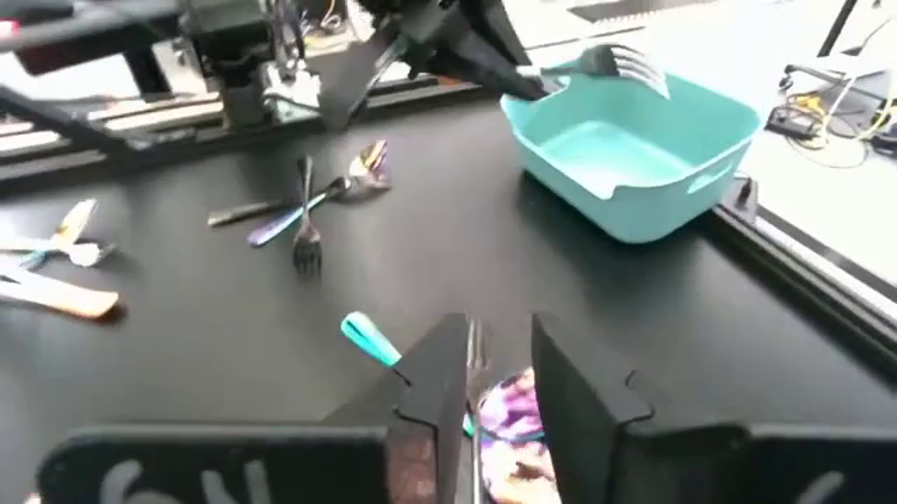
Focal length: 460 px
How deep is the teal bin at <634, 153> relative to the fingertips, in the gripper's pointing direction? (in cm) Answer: 39.5 cm.
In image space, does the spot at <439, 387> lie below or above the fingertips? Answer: Below.
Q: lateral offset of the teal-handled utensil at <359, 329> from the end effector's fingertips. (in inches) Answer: Left by 3.2 in.
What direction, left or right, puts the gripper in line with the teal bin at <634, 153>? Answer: Right.
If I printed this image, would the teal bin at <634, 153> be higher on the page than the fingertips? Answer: Yes.
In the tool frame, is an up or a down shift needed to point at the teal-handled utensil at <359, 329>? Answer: Down.
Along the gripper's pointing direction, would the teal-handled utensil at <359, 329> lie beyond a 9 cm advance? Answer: Yes.
